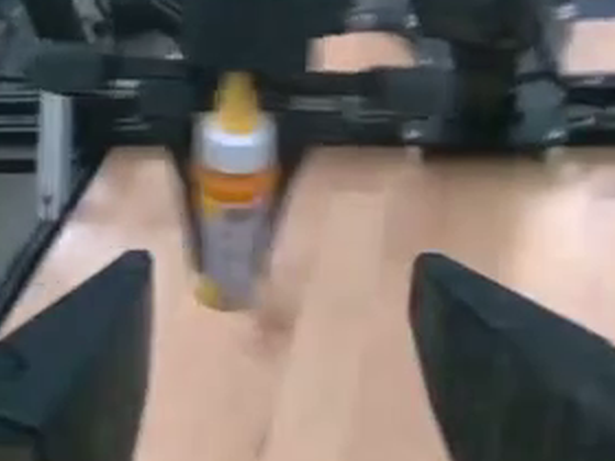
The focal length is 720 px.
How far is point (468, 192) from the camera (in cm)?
55.6
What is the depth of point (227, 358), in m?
0.492
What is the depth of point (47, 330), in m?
0.080
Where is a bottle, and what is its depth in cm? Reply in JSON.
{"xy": [233, 209], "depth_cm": 31.1}
